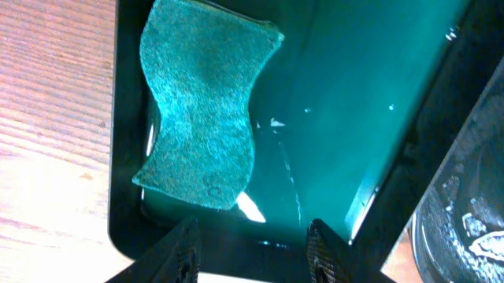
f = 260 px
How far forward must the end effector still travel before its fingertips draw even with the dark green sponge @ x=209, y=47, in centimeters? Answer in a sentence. Along the gripper's pointing direction, the dark green sponge @ x=209, y=47 lies ahead of the fingertips by 7cm.
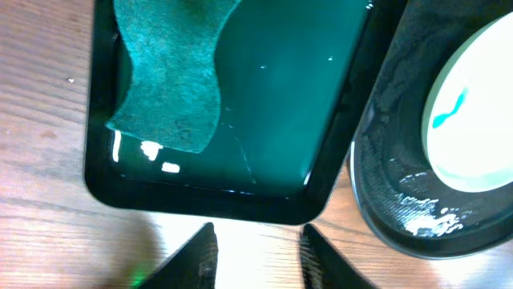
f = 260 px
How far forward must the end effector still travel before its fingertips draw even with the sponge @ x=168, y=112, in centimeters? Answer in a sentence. Along the gripper's pointing direction, the sponge @ x=168, y=112 lies ahead of the fingertips by 10cm.
